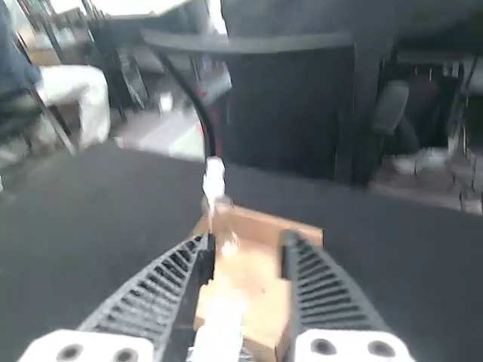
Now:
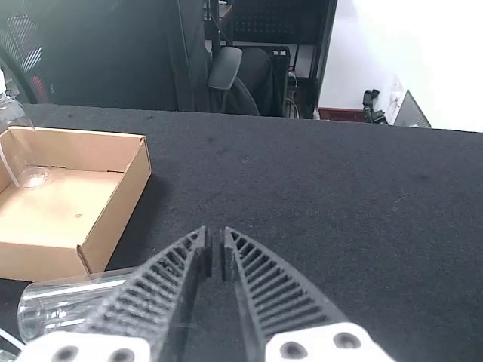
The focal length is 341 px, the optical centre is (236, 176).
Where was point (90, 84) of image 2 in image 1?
[260, 129]
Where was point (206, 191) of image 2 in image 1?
[373, 293]
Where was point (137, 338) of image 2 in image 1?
on the gripper
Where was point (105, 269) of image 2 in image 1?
[286, 354]
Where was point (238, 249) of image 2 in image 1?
on the gripper
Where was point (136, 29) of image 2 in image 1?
[309, 89]
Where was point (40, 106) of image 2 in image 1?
[229, 167]
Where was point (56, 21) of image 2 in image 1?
[241, 80]
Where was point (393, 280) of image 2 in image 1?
out of view
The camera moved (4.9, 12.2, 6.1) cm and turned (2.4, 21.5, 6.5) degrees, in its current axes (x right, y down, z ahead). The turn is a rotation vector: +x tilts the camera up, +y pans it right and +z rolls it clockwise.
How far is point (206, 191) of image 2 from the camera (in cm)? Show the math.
In image 1: (373, 293)
Lens distortion: small
Without the rotation = (373, 293) rotated by (-2.4, -21.5, -6.5) degrees = (251, 291)
Shift in y = 291 − 191 = 100 px
Pixels from centre = 291 − 176 = 115 px
Depth = (focal length × move down − pixels from centre × move ahead) ÷ shift = (341 × 12.2 − 115 × 6.1) ÷ 100 = (4160.2 − 701.5) ÷ 100 = 3458.7 ÷ 100 = 34.6 cm
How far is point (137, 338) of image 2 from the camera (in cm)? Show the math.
In image 1: it moves with the camera, so can't triangulate
Depth ≈ 7.7 cm
